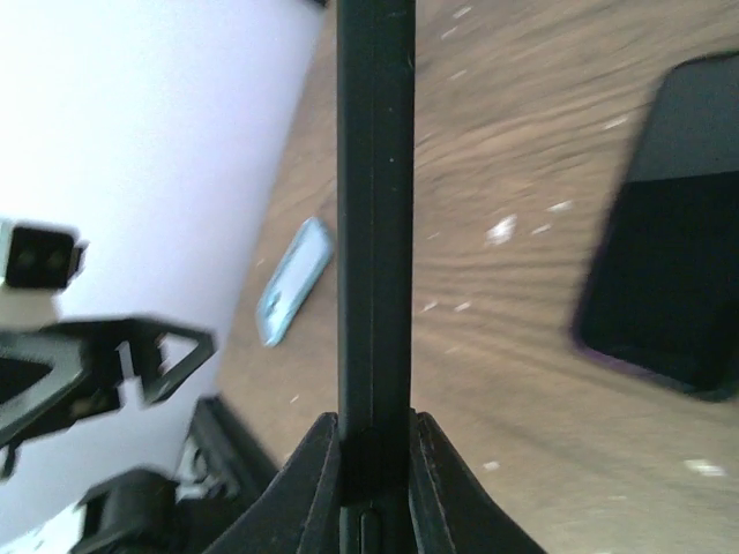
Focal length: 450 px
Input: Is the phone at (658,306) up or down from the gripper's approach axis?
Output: down
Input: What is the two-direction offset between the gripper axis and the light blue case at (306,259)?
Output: left: 78 millimeters and down: 134 millimeters
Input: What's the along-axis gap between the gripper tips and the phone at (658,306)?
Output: roughly 102 millimeters
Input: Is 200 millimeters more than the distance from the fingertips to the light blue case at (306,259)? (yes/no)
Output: no
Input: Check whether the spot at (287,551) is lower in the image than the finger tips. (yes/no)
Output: yes
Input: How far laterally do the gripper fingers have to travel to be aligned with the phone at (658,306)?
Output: right: 125 millimeters
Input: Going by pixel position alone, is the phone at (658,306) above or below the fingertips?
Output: above
